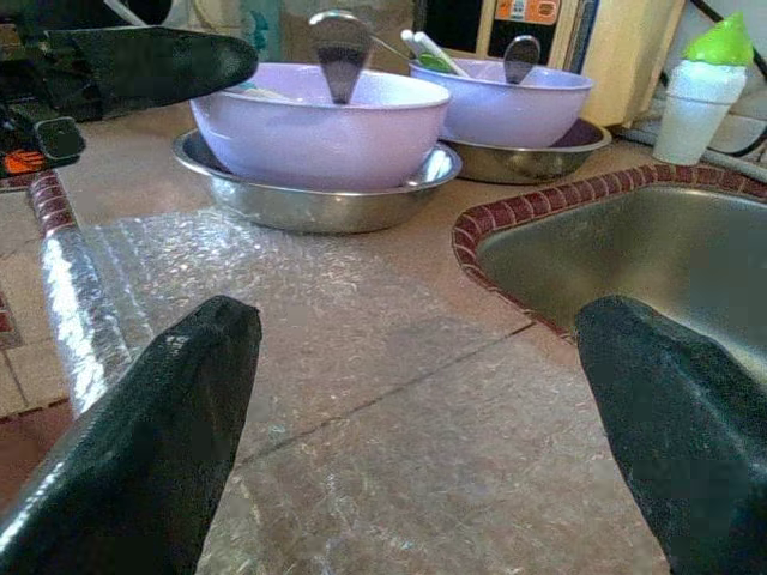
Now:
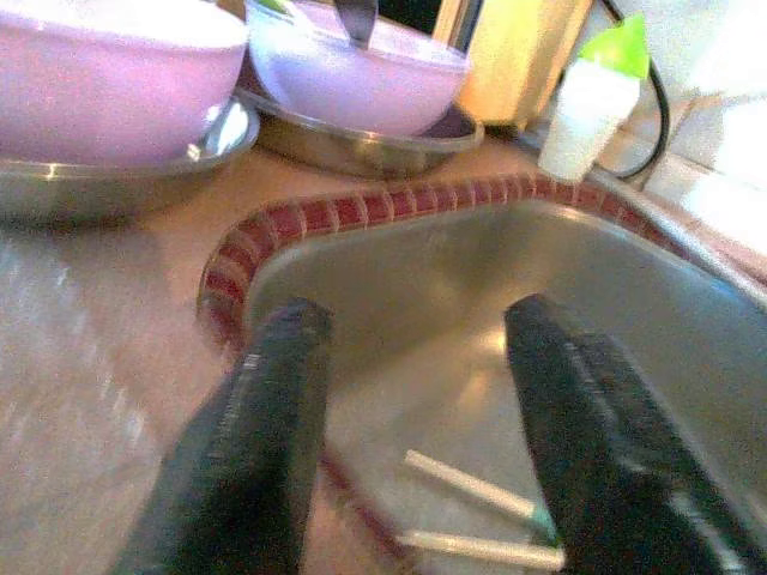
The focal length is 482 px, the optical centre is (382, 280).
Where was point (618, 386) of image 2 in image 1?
on the gripper
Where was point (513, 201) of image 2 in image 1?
[639, 189]
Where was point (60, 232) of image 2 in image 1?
[361, 237]
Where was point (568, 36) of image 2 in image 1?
[665, 42]
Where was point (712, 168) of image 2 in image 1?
out of view
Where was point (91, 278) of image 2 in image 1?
[395, 260]
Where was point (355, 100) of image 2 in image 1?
[509, 126]
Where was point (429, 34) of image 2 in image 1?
[545, 64]
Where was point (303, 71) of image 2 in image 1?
[468, 111]
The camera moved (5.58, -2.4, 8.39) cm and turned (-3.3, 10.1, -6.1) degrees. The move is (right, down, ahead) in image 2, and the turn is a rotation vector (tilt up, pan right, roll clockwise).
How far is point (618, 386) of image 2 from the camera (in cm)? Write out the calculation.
Same point in image 1: it moves with the camera, so can't triangulate
Estimated depth ≈ 6.6 cm
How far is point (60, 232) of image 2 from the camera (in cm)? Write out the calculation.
Same point in image 1: (361, 237)
Lens distortion: small
Corrected for the turn = (361, 237) rotated by (3.3, -10.1, 6.1) degrees = (280, 201)
Shift in x = 280 - 60 = 220 px
Pixels from centre = 280 - 382 = -102 px
Depth = (focal length × move right - pixels from centre × move ahead) / shift = (482 × 5.58 - (-102) × 8.39) / 220 = (2689.56 - (-855.78)) / 220 = 3545.34 / 220 = 16.1 cm
